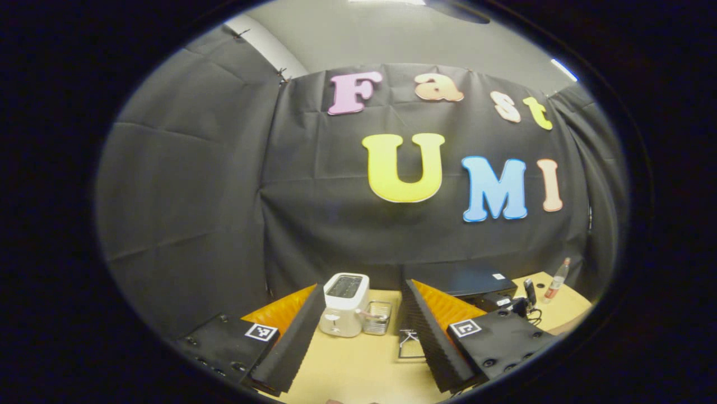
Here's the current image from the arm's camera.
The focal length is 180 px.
1. Need depth of the white toaster at <344, 306> from the camera. Use a full sentence.
The camera's distance to the white toaster at <344, 306> comes out to 406 millimeters.
2. What is the distance between the camera and the surface at <355, 119>? Use a full sentence.
Measured from the camera, the surface at <355, 119> is 760 millimeters away.
3. Does the gap between the lens and the surface at <285, 155> exceed 520 millimeters?
yes
4. Estimate the camera's range to the surface at <507, 203>. Use a full sentence.
The camera sees the surface at <507, 203> at a depth of 607 millimeters.
5. Could you check if the oven at <456, 279> is closer to the camera than 900 millimeters?
yes
